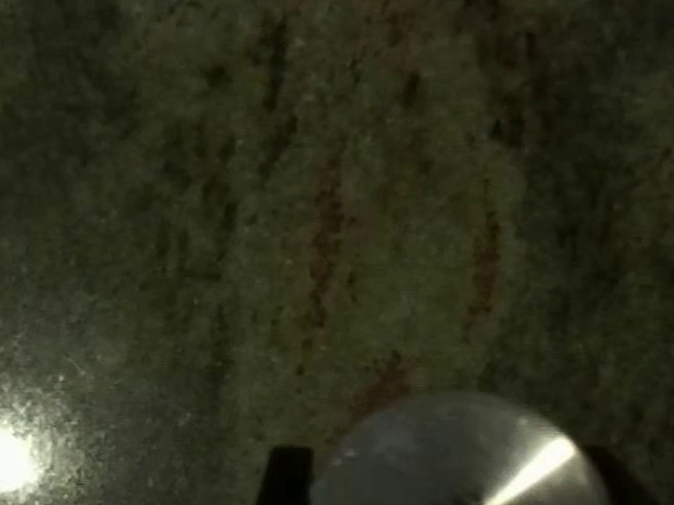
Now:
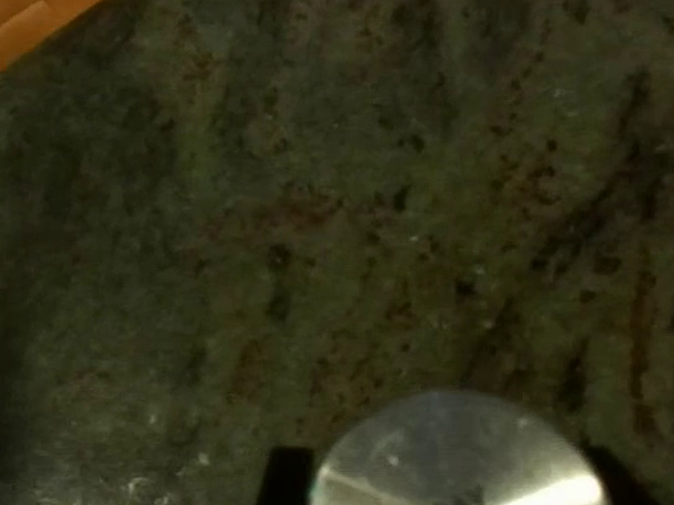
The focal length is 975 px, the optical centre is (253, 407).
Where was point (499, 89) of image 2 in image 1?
out of view
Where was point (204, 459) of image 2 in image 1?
[299, 42]
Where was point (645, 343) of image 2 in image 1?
out of view
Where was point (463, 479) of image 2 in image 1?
moved
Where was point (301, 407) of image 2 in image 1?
out of view
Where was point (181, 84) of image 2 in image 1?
out of view
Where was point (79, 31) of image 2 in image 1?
out of view
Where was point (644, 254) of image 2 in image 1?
out of view
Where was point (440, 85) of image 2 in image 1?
out of view
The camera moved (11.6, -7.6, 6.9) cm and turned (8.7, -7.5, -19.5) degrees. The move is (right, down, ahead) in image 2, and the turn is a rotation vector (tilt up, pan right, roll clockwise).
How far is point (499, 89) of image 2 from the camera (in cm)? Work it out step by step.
Same point in image 1: out of view, so can't triangulate
Depth by eye ~ 35.1 cm
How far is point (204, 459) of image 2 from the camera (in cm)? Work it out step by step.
Same point in image 1: (299, 42)
Lens distortion: small
With the camera's turn undone = (299, 42) rotated by (-8.7, 7.5, 19.5) degrees = (515, 251)
Disparity in x = 515 - 204 = 311 px
Pixels from centre = 515 - 253 = 262 px
Depth = (focal length * move right - pixels from centre * move ahead) / disparity = (975 * 11.6 - 262 * 6.9) / 311 = (11310 - 1807.8) / 311 = 9502.2 / 311 = 30.6 cm
